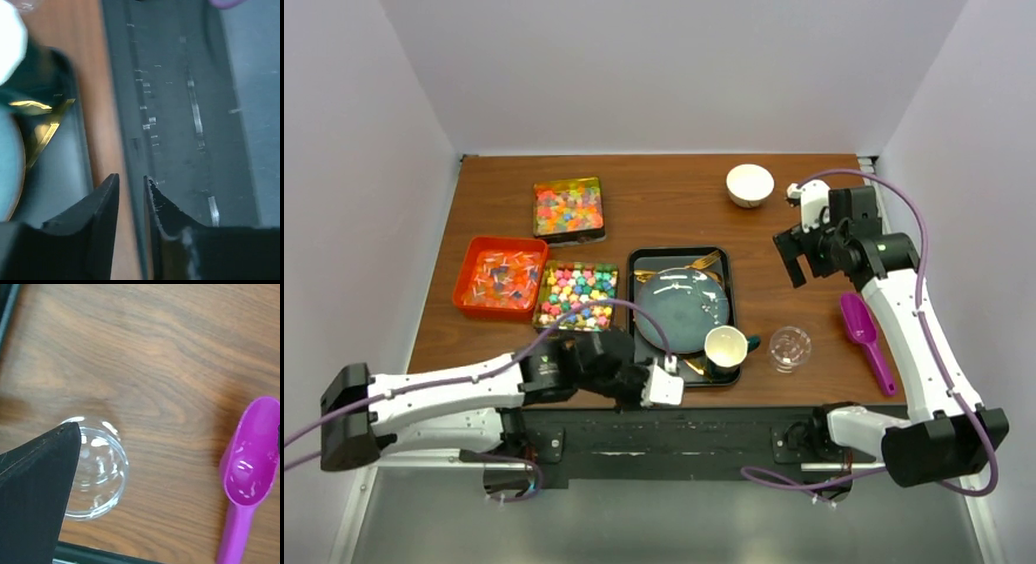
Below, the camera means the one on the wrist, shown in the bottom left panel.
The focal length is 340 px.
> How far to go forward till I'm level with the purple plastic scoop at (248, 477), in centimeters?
approximately 8.4 centimeters
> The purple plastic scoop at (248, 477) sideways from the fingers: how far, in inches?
3.0 inches right
